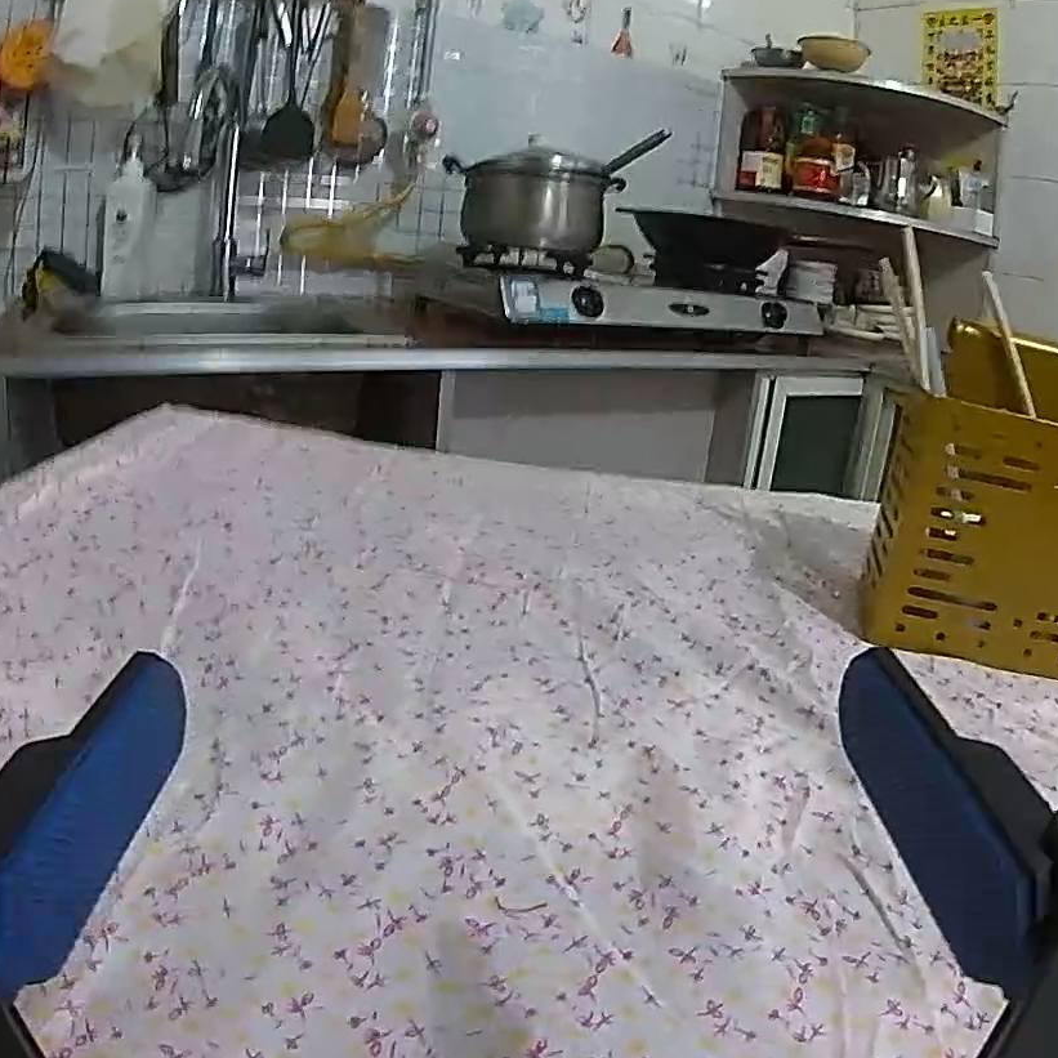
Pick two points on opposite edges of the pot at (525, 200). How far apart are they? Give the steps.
Actual span ≈ 17.5 cm
Edge pixels: (556, 149), (564, 255)
Span in the image = sqrt((564 - 556)^2 + (255 - 149)^2) = 106 px
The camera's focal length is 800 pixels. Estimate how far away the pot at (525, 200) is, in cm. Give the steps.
Depth = focal length * actual span / span in the image = 800 * 17.5 / 106 = 132.1 cm
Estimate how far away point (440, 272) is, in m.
1.31
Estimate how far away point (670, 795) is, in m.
0.25
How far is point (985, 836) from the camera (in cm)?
6.6
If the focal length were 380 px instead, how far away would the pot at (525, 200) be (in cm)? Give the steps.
Depth = focal length * actual span / span in the image = 380 * 17.5 / 106 = 62.7 cm
